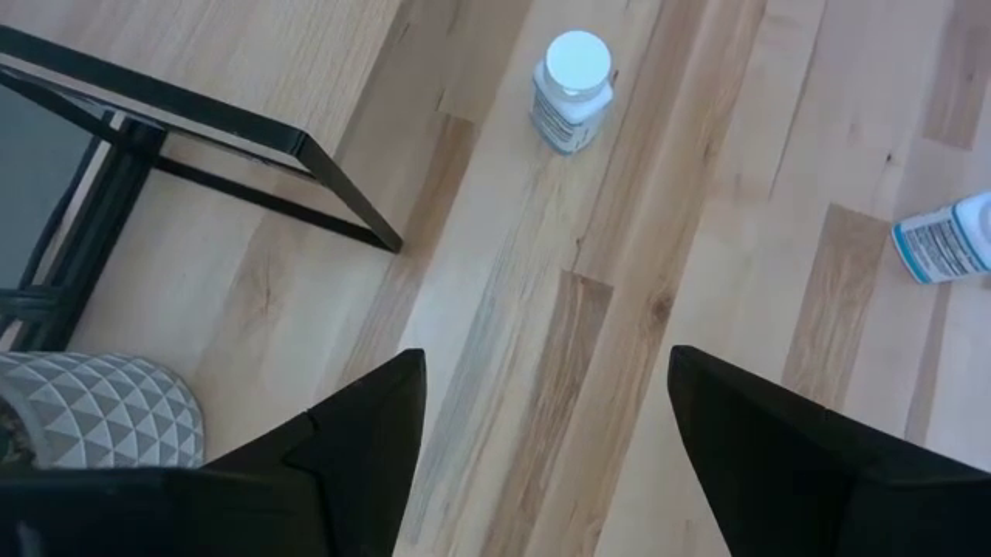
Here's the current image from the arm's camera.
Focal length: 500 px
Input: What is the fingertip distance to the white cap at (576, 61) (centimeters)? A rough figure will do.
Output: 25
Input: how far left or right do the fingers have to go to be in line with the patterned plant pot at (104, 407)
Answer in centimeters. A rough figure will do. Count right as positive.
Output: -22
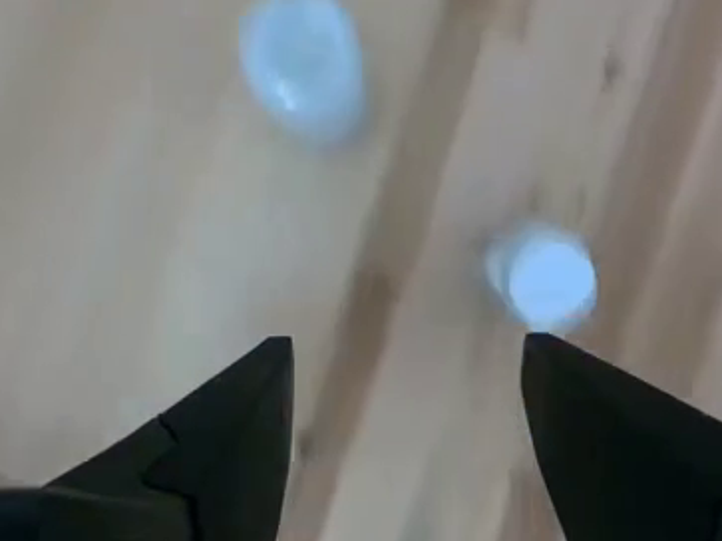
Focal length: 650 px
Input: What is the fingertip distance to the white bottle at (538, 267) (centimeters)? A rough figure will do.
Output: 19
